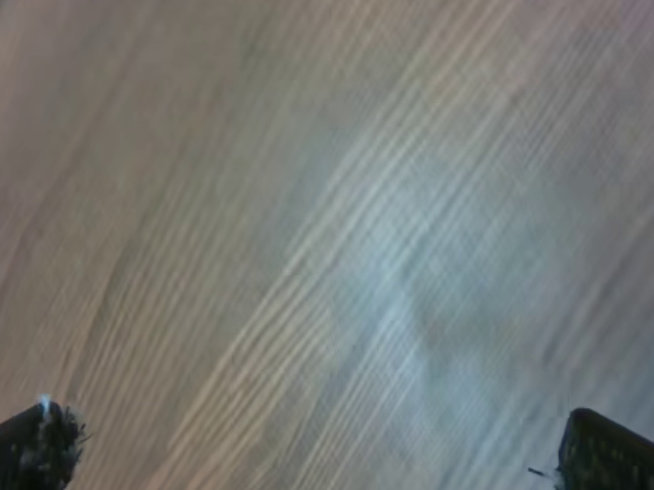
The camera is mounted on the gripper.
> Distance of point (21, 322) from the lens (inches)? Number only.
16.7
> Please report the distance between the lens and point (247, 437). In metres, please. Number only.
0.345
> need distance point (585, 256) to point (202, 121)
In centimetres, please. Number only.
27.9
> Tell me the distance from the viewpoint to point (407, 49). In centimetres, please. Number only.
32.4
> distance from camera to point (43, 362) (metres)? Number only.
0.414
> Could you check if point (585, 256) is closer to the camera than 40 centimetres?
yes
